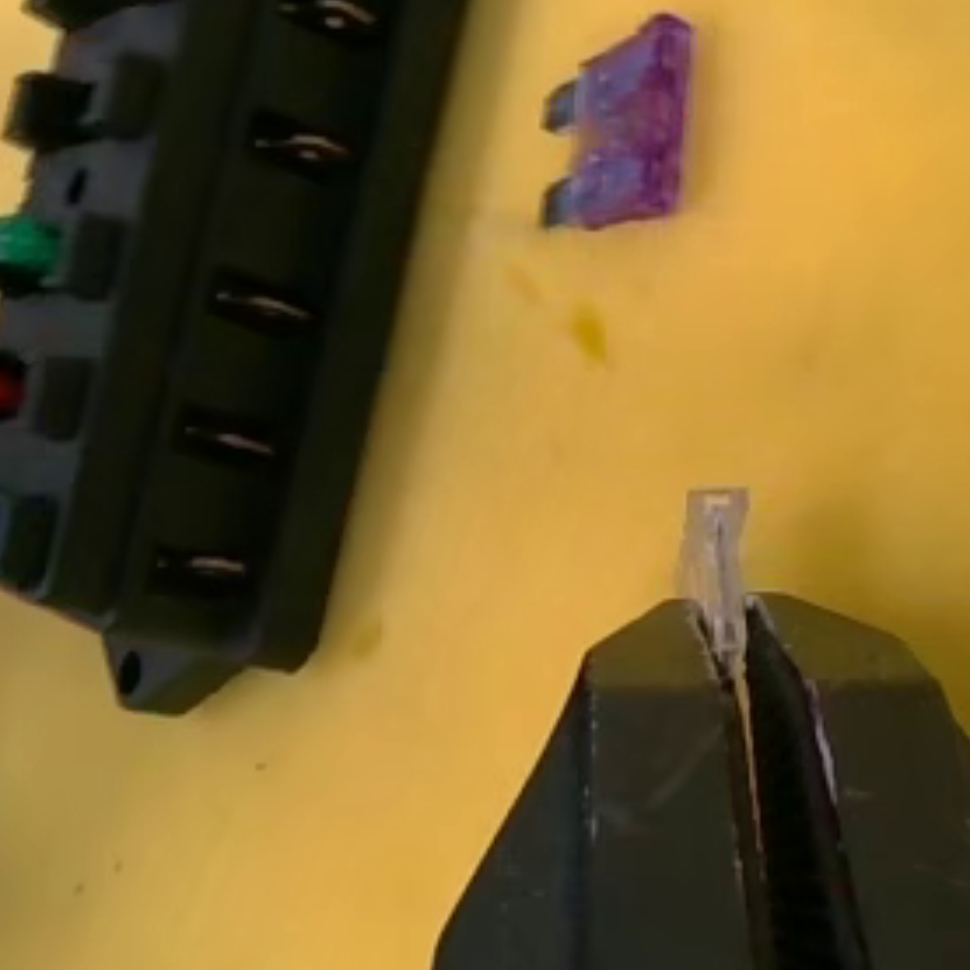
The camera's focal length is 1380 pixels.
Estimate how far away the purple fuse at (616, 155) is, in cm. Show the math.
Real size ≈ 1.8 cm
Edges: (613, 224), (622, 42)
Apparent size = √((622 − 613)² + (224 − 42)²) = 182 px
Depth = focal length × real size ÷ apparent size = 1380 × 1.8 ÷ 182 = 13.6 cm
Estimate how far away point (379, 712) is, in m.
0.15
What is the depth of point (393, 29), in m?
0.15
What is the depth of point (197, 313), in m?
0.14
